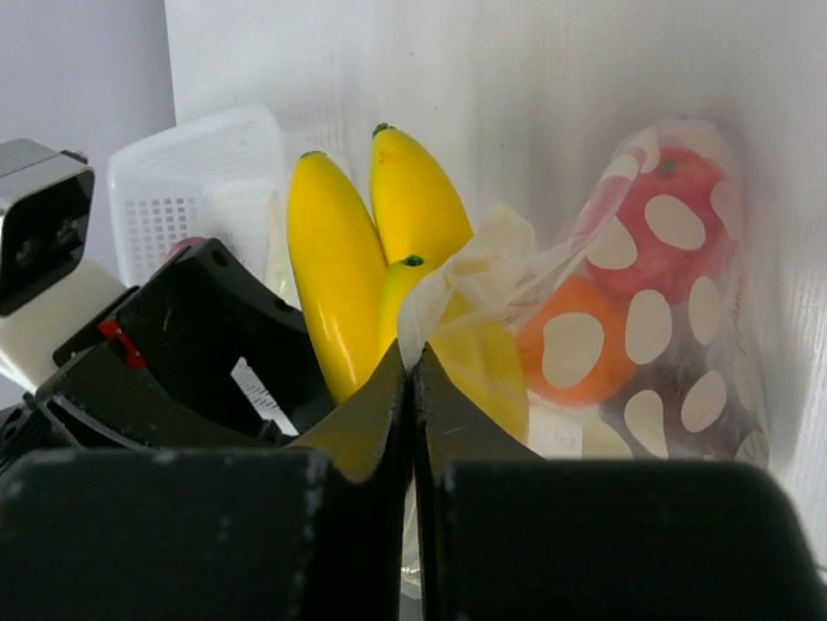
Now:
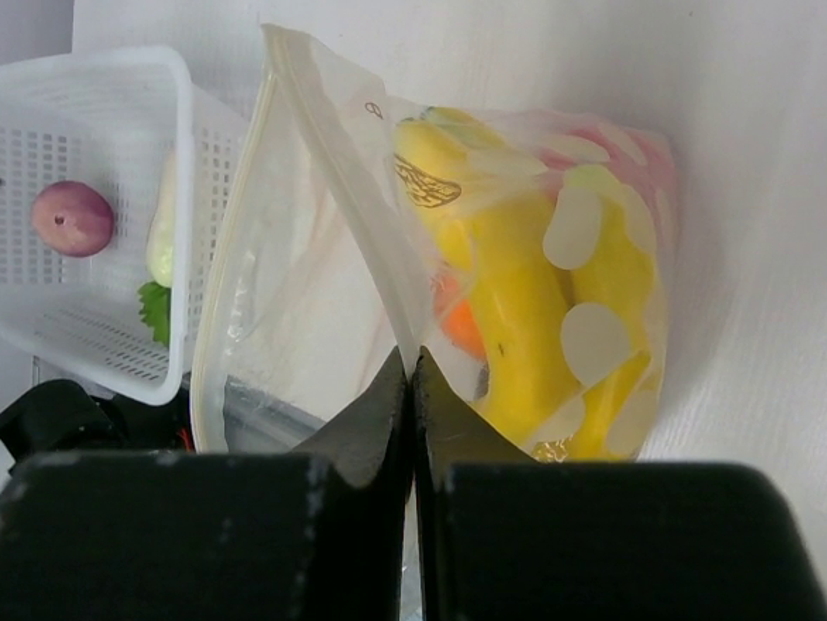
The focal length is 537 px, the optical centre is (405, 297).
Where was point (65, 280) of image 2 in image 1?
hidden
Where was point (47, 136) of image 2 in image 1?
[167, 200]
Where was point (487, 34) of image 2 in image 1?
[554, 23]
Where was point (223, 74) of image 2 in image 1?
[308, 115]
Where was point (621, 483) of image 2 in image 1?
on the gripper
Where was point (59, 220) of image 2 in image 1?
hidden
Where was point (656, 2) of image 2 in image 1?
out of view
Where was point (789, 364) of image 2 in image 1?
out of view
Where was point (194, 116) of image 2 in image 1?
[287, 161]
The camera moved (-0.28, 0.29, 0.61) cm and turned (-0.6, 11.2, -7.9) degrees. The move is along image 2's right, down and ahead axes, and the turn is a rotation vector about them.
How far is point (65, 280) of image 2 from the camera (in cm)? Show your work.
Match in image 1: hidden, so can't triangulate
Depth by eye: about 57.8 cm
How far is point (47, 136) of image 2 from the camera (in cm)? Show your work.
Match in image 1: (167, 200)
Lens distortion: small
Corrected for the turn = (167, 200) rotated by (0.6, -11.2, 7.9) degrees = (46, 139)
Shift in y = 139 - 136 = 3 px, too small to triangulate
Depth by eye: about 53.5 cm
